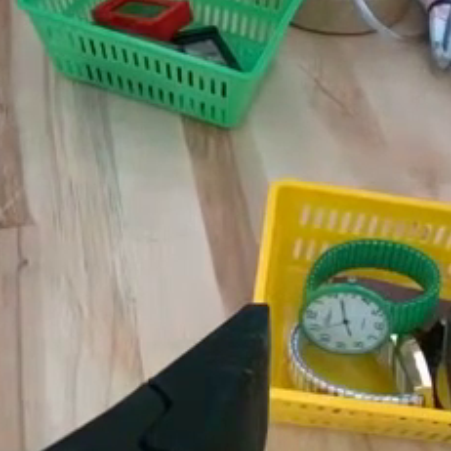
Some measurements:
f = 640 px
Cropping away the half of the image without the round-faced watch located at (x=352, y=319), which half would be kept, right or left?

Right.

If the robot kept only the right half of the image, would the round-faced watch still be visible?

Yes.

